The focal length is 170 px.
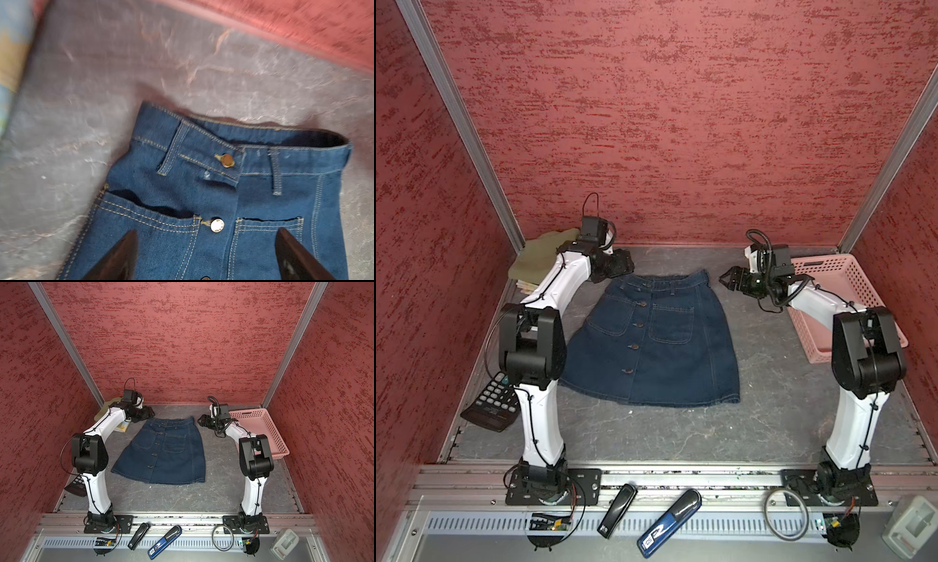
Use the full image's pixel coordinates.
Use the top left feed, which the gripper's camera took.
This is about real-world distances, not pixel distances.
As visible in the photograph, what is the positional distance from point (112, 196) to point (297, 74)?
1.098 ft

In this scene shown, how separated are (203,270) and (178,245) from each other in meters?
0.054

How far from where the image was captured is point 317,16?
0.254 meters

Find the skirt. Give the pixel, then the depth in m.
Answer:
[229, 194], 0.225 m

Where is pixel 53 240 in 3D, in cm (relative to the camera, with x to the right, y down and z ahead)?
(-13.4, 9.5, 19.3)

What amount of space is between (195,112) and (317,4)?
0.235m

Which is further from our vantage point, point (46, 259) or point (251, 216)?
point (251, 216)

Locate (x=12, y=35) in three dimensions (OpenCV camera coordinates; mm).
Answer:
(-152, -86, 172)

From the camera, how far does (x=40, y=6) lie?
0.189 meters

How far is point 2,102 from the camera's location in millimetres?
177

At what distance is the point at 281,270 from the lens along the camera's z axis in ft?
0.276

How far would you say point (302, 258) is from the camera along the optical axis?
0.219ft

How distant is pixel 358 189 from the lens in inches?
12.28

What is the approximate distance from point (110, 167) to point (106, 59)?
11.9 cm

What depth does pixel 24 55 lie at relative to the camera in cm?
18.6

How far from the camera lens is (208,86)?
0.247 metres

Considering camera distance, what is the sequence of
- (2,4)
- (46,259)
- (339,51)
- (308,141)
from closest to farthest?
1. (2,4)
2. (46,259)
3. (308,141)
4. (339,51)

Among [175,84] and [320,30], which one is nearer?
[175,84]
